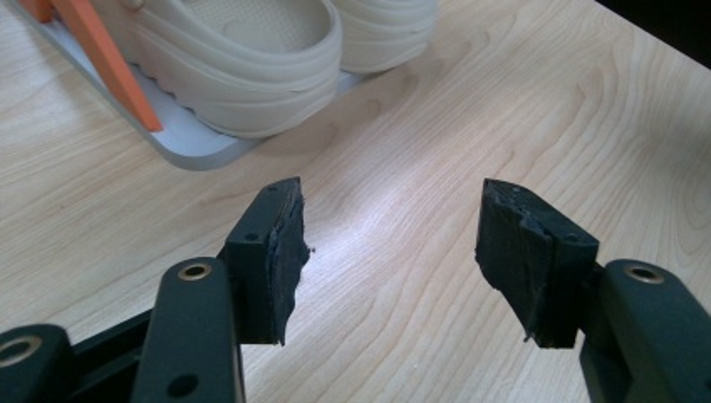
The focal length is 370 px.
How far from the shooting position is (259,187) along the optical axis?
0.656ft

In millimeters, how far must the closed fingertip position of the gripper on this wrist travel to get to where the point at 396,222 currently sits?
97

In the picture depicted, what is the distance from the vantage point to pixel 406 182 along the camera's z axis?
22.5 cm

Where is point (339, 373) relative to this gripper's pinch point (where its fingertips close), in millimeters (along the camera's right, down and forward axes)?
(-17, 73, 47)

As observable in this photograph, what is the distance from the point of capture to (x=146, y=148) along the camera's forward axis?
0.197 metres

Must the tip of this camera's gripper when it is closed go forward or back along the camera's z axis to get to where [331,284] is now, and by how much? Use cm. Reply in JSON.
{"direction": "forward", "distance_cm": 6.8}

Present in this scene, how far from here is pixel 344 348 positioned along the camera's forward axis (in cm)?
16.4

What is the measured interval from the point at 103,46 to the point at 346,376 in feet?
0.610

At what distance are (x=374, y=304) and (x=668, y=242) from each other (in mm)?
217

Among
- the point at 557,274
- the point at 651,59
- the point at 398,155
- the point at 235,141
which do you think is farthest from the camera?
the point at 651,59

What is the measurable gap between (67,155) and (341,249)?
14.8cm

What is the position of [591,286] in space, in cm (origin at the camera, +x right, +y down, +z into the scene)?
(4.6, 1.7, 7.1)

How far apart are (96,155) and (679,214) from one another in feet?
1.258

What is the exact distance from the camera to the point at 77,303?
0.151 meters

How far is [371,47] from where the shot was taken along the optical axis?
0.749 feet

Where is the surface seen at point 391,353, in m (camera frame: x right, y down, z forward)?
(0.017, 0.070, 0.168)

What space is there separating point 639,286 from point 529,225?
0.022m

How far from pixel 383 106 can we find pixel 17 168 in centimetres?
20.7

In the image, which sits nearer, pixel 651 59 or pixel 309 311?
pixel 309 311

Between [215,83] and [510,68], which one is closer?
[215,83]

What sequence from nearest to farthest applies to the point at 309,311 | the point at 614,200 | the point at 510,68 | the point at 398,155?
the point at 309,311
the point at 398,155
the point at 614,200
the point at 510,68

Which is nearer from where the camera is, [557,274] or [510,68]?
[557,274]

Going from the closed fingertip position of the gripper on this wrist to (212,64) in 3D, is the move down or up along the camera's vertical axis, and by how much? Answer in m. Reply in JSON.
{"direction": "up", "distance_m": 0.065}

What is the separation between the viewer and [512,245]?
0.279 feet

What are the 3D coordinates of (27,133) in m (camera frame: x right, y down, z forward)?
(-0.170, -0.035, 0.187)

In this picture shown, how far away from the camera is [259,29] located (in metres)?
0.206

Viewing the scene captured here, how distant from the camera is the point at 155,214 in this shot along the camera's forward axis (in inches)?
7.04
